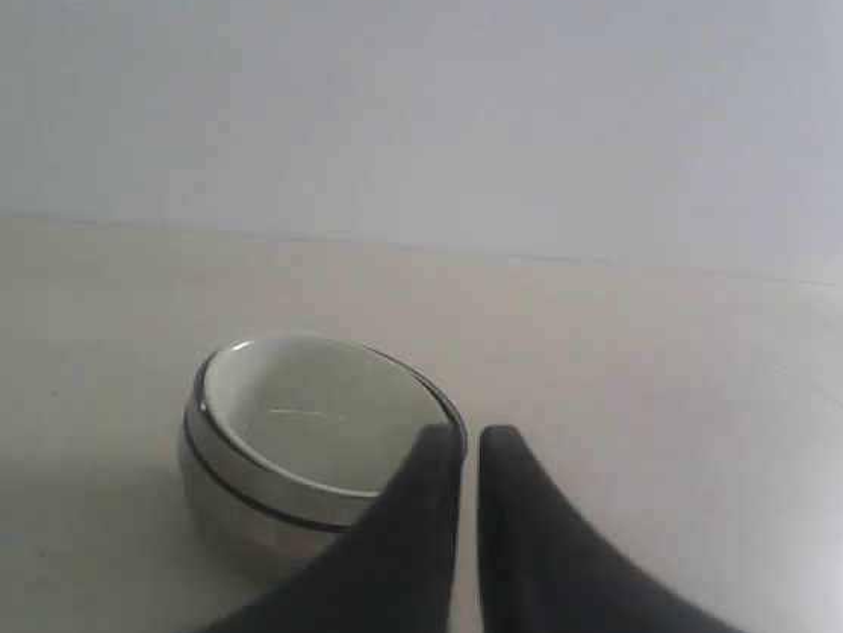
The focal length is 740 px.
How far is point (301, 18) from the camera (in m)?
0.659
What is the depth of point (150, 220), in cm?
69.7
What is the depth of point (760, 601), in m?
0.465
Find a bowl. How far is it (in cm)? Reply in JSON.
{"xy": [283, 476], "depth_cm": 31.6}
